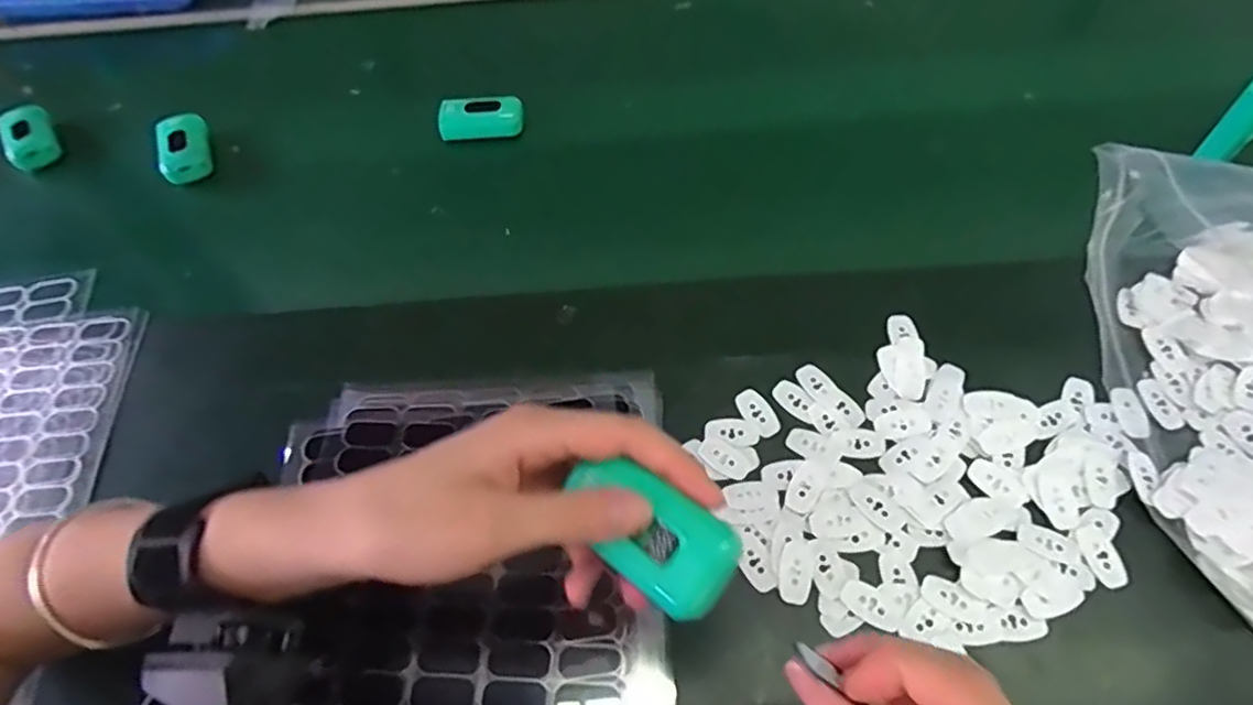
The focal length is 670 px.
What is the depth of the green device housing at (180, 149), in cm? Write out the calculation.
Opposite edges: (183, 113), (183, 185)
Actual size ≈ 6.1 cm
Size in pixels = 185 - 113 = 72 px
Distance from the camera = focal length * actual size / size in pixels = 670 * 6.1 / 72 = 56.8 cm
